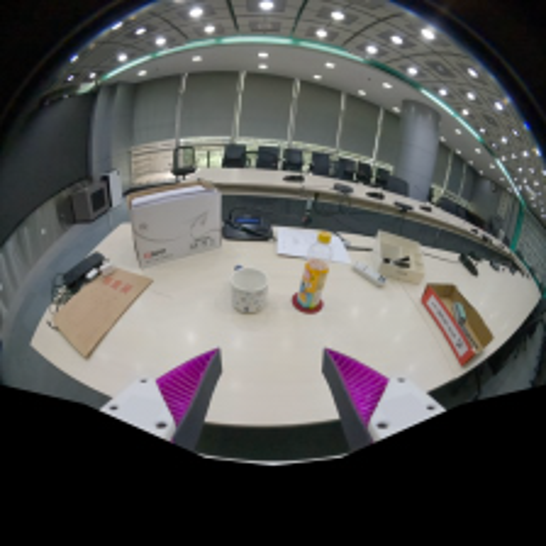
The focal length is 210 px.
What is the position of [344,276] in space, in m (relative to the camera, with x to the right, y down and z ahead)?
(0.253, 0.015, 0.727)

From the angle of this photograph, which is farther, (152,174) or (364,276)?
(152,174)

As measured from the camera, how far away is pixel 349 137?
15.544ft

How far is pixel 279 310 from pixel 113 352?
1.477 feet

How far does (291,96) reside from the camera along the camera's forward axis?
3887mm

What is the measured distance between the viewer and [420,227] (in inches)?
123.20

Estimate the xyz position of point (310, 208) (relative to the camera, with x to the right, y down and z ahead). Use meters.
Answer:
(0.421, -0.719, 2.300)

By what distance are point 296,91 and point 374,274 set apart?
5478mm

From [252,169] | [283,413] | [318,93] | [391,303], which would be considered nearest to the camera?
[283,413]

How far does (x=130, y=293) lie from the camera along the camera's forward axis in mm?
530

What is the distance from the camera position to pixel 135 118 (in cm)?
322.9

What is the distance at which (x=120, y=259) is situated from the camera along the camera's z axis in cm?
67.7

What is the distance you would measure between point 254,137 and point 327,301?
16.910 ft

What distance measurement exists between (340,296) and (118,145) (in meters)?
5.122

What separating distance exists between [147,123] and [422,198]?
6.666m

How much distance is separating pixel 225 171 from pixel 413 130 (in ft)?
13.419

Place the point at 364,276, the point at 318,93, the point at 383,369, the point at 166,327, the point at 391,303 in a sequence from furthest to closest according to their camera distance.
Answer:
the point at 318,93
the point at 364,276
the point at 391,303
the point at 166,327
the point at 383,369

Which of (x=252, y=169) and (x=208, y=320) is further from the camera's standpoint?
(x=252, y=169)

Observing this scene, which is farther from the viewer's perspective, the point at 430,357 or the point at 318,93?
the point at 318,93

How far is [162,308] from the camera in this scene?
0.515 m

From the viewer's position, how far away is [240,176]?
6.769 ft

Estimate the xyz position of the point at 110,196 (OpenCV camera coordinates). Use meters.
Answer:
(-3.100, -1.453, 2.954)

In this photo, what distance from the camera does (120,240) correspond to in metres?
0.799
